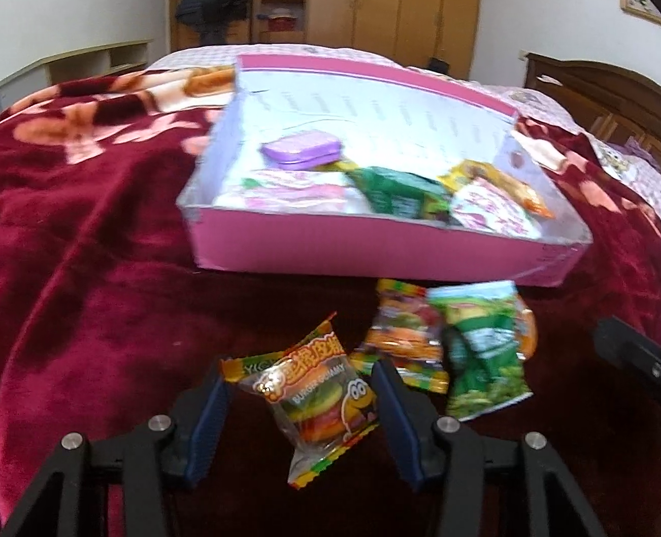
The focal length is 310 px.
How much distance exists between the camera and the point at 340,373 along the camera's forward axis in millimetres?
105

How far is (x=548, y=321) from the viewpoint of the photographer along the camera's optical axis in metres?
0.183

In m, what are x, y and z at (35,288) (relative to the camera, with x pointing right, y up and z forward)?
(-0.179, -0.010, 0.126)

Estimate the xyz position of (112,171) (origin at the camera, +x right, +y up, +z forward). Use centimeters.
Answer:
(-17.8, 8.4, 20.4)

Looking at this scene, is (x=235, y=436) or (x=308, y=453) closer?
(x=308, y=453)

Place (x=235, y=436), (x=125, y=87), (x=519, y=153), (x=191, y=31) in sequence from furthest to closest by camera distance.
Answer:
(x=191, y=31) → (x=125, y=87) → (x=519, y=153) → (x=235, y=436)

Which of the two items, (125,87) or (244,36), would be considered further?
(244,36)

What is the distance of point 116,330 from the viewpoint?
0.135 metres

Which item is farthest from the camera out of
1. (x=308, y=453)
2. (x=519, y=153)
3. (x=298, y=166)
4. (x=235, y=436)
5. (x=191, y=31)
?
(x=191, y=31)

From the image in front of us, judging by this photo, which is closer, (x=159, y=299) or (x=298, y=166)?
(x=159, y=299)

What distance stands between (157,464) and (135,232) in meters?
0.165

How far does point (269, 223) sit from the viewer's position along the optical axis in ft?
0.484

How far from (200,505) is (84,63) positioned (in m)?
1.801

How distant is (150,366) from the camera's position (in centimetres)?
12.9

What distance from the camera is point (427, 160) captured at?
30.1 cm

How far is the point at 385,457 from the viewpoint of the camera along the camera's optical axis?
0.118m

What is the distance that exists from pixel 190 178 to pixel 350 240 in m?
0.147

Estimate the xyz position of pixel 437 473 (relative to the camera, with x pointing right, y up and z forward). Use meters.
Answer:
(0.028, -0.050, 0.062)

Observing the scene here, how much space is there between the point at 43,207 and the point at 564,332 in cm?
38.8

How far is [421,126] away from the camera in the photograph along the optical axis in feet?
0.904

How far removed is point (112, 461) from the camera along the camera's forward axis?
0.178ft

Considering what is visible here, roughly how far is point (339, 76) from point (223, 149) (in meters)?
0.121

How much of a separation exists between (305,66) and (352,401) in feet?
0.829
